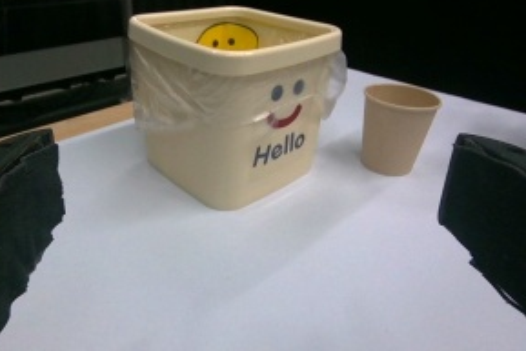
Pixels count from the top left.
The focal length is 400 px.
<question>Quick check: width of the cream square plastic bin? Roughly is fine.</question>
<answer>193mm</answer>
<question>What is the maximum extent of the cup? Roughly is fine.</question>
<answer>101mm</answer>
